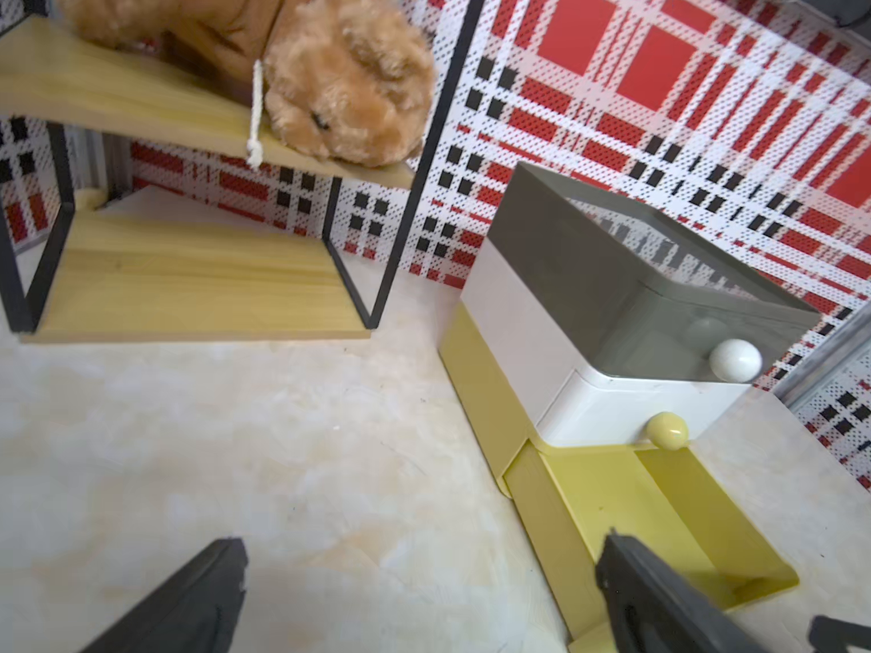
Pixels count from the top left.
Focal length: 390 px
The white knob at (734, 358) sits 0.26 m from the camera.
For the fingers to line up with the white knob at (734, 358), the hand should shift 0.21 m to the right.
